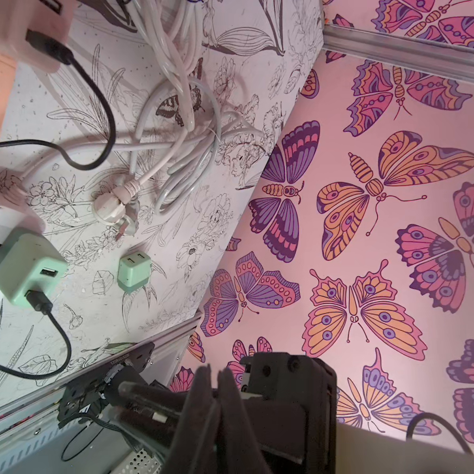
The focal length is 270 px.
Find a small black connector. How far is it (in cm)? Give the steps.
Pixel: (42, 42)
Opposite edges: (26, 34), (72, 58)
Apparent span = sqrt((72 - 26)^2 + (58 - 34)^2) = 52 px
Actual span: about 2.5 cm
Distance = focal length * actual span / apparent span = 270 * 2.5 / 52 = 13.0 cm
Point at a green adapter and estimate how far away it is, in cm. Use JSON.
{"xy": [26, 265], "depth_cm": 19.0}
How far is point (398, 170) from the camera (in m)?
0.56
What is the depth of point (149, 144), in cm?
29.8
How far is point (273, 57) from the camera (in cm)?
46.3
